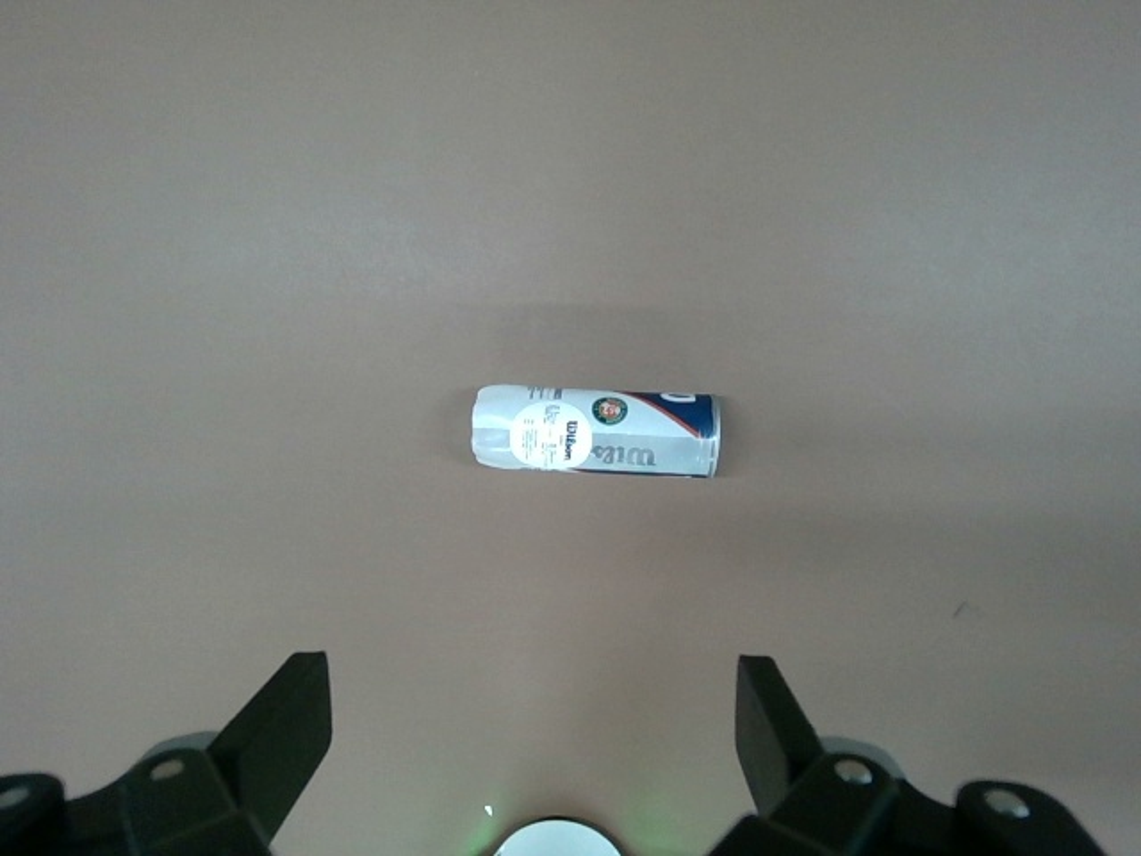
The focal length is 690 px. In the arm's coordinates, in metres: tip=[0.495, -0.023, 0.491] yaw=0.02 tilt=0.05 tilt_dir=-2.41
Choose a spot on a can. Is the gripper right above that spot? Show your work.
Can: pixel (560, 428)
Spot straight below the gripper: (583, 450)
Error right in the image ≈ -0.019 m
Error up in the image ≈ 0.018 m
Image right, in the arm's axes = (cos(yaw), sin(yaw)) = (cos(0.02), sin(0.02)) = (1.000, 0.020)
Image up, in the arm's axes = (-sin(yaw), cos(yaw)) = (-0.020, 1.000)
Move = error right × image right + error up × image up = -0.019 × (1.000, 0.020) + 0.018 × (-0.020, 1.000) = (-0.019, 0.018) m
Target = tip + move = (0.495, -0.023) + (-0.019, 0.018) = (0.476, -0.005) m
Distance to move = √((-0.019)² + 0.018²) = 0.026 m
Lined up (within 0.02 m)? 0.026 ≥ 0.02, so no
